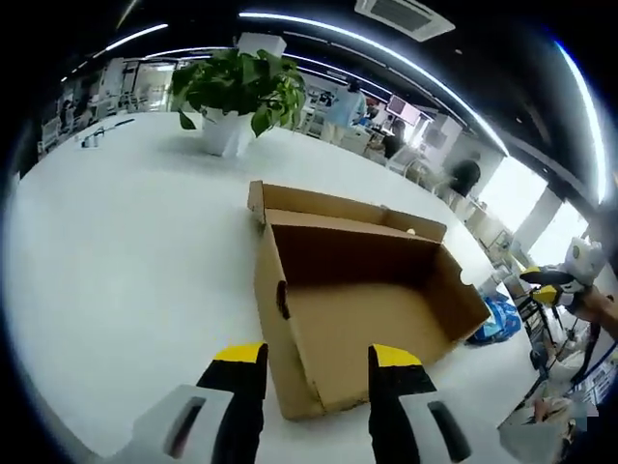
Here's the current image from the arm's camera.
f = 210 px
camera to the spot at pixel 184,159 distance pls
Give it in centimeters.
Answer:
37.6 cm
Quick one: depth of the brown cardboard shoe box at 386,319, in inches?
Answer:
10.1 in
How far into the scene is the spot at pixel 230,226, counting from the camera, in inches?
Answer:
11.1 in
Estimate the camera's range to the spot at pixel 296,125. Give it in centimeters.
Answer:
48.0 cm
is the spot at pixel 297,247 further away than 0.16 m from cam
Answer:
Yep
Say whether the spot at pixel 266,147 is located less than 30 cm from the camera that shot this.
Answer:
Nope
